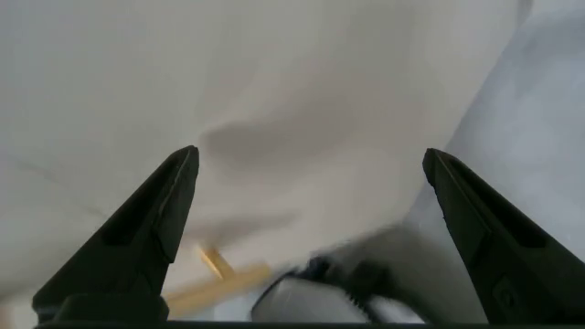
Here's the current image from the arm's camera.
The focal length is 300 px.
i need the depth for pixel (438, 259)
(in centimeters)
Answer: 63.7 centimeters
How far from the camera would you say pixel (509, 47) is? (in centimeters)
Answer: 48.3 centimeters
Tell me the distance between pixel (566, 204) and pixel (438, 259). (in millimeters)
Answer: 245 millimeters
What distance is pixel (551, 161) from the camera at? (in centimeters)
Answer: 54.5 centimeters
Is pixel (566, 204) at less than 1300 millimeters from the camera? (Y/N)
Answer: Y
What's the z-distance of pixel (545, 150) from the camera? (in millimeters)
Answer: 551 millimeters
